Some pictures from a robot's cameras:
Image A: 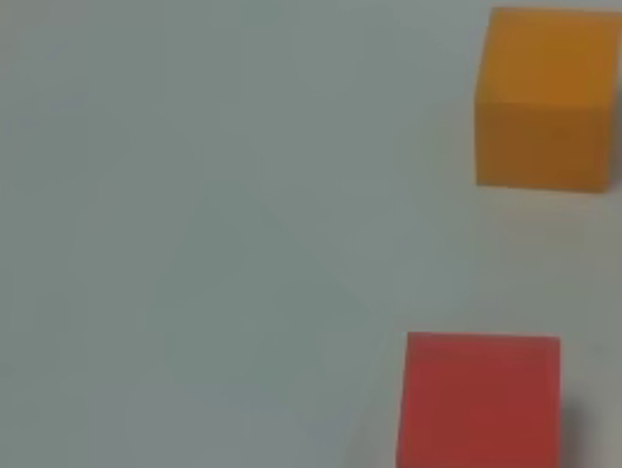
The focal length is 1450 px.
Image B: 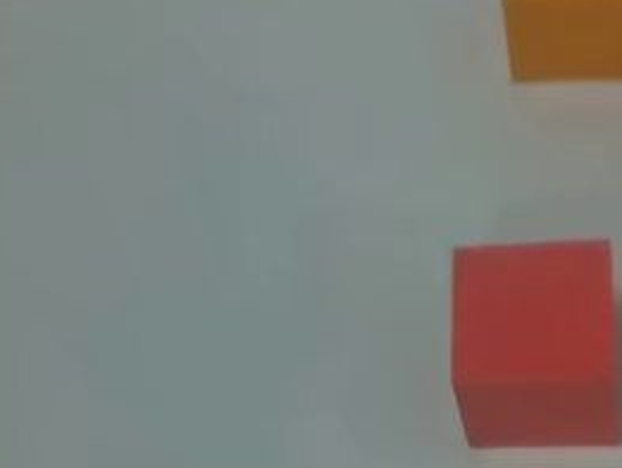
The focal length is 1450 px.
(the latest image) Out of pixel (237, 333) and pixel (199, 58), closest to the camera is pixel (237, 333).
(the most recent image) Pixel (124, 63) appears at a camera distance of 493 millimeters.
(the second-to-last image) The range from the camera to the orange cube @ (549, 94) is 434 millimeters.
